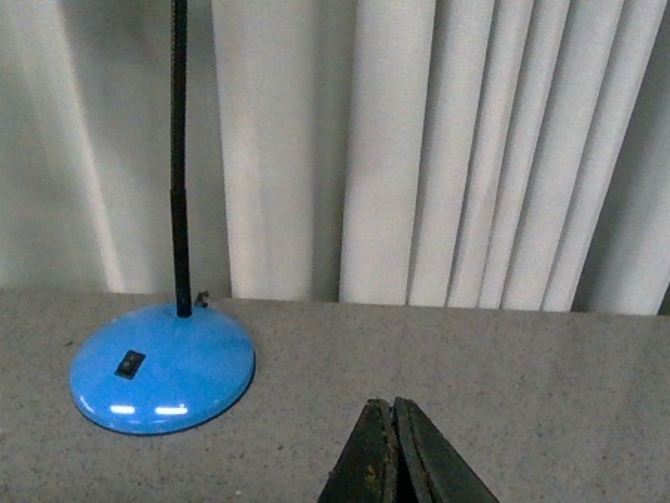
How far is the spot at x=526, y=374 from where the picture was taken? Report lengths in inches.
About 18.2 inches.
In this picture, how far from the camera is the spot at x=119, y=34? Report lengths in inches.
About 17.2 inches.
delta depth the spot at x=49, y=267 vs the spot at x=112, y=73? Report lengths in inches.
About 5.2 inches.
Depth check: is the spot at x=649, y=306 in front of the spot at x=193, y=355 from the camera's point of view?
No.
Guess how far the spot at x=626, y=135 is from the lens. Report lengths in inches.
About 19.1 inches.
